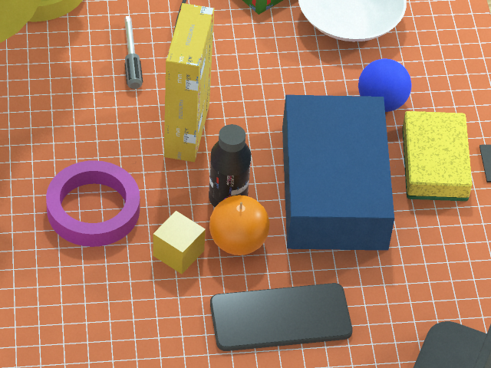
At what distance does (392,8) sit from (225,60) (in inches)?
9.01

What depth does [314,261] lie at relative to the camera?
6.409 ft

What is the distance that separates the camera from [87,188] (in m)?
2.00

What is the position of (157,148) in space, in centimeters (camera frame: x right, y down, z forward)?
(-10.5, -4.2, 204.5)

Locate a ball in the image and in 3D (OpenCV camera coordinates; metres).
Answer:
(386,83), at (0.168, -0.120, 2.050)

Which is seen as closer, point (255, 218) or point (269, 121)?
point (255, 218)

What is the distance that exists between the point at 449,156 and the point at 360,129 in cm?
11.3

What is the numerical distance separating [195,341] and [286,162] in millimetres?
250

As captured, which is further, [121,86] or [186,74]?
[121,86]

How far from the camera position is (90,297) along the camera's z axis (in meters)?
1.91

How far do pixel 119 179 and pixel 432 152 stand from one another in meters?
0.37

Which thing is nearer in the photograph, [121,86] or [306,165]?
[306,165]

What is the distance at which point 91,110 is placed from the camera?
2077 mm

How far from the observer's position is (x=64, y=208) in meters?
1.98

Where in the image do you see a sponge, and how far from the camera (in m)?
[436,156], 2.019 m

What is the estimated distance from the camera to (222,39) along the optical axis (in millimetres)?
2160

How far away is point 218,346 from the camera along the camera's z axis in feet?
6.13

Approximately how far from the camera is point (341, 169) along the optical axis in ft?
6.43

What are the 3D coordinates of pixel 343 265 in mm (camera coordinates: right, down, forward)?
(111, 93, 1951)
